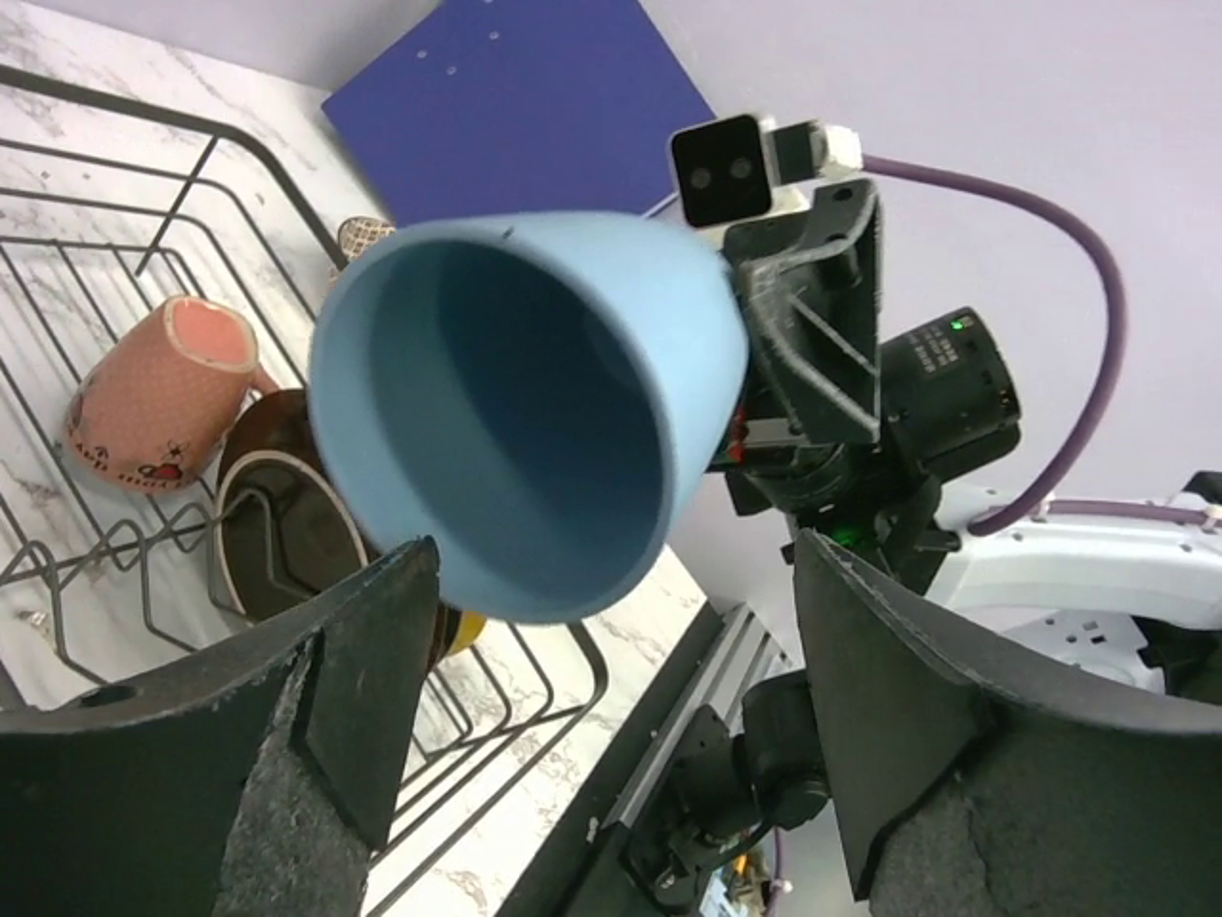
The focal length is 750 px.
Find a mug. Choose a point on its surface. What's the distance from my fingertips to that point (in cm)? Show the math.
Where the fingertips would meet: pixel (613, 555), depth ≈ 14.9 cm
Mug: pixel (161, 394), depth ≈ 33.8 cm
Forward = object depth − fingertip depth = 33.8 − 14.9 = 18.9 cm
Right of the fingertips ≈ -20.8 cm
Down from the fingertips ≈ -4.9 cm
Total distance = √(forward² + right² + down²) = √(18.9² + (-20.8)² + (-4.9)²) = 28.5 cm
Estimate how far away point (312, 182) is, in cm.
69.5
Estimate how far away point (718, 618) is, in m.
0.828
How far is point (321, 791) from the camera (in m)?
0.093
